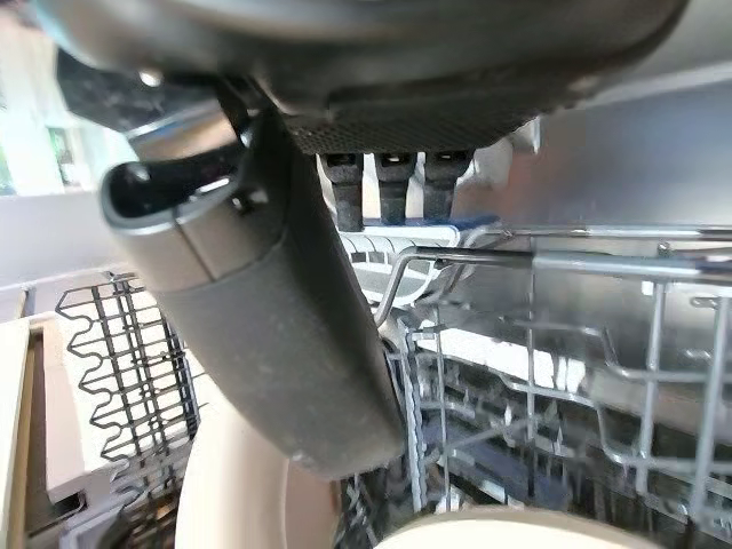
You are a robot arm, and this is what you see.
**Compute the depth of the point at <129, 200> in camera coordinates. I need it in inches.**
2.0 inches

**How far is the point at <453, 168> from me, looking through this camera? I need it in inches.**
4.9 inches

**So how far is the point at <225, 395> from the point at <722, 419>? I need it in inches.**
9.5 inches

